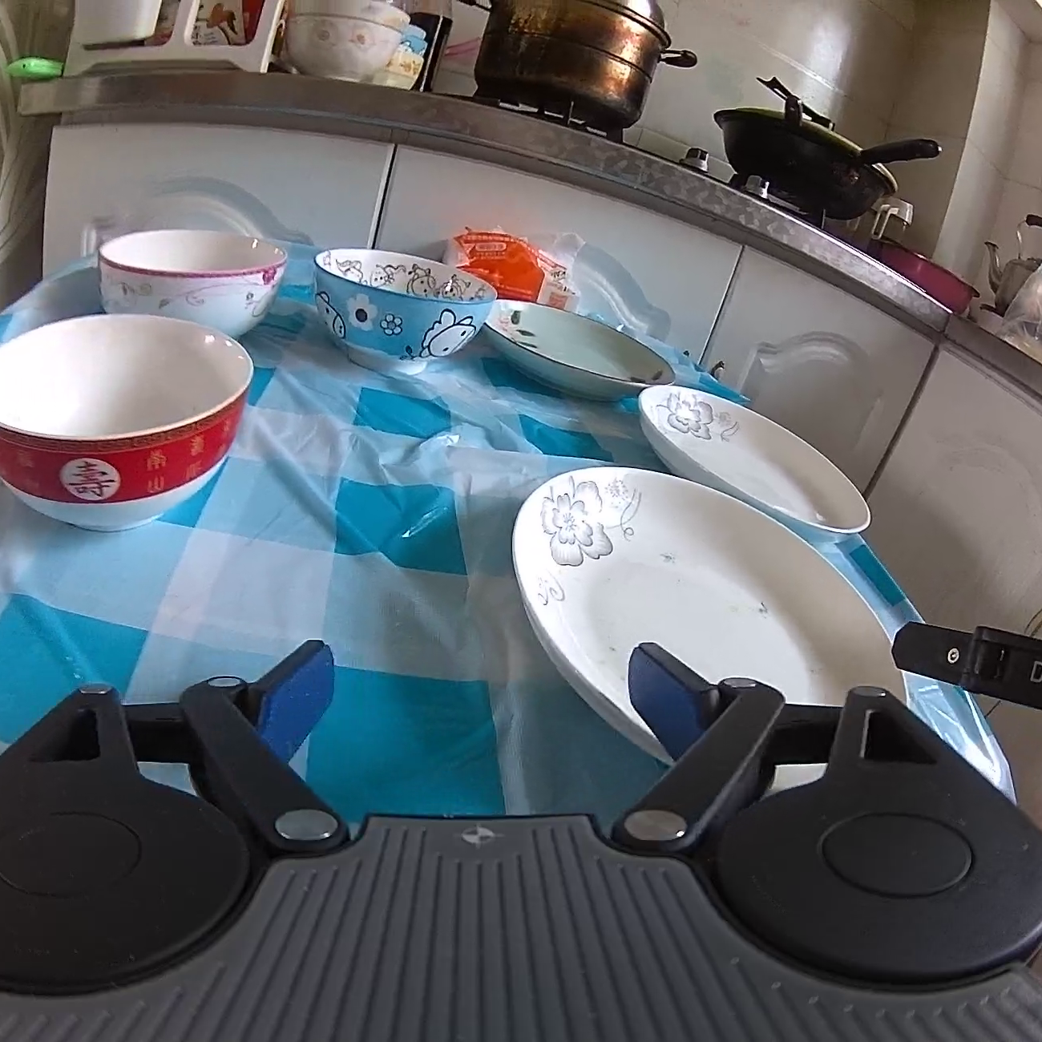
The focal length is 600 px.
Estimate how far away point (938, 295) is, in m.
0.758
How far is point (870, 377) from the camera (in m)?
0.717
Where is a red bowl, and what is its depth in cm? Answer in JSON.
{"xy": [108, 416], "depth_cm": 21.5}
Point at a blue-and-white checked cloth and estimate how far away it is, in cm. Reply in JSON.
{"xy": [357, 528], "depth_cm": 23.3}
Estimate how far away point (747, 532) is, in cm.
27.8
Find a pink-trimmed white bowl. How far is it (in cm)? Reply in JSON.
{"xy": [193, 276], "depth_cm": 27.1}
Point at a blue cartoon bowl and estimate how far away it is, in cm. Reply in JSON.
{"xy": [405, 310], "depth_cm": 31.9}
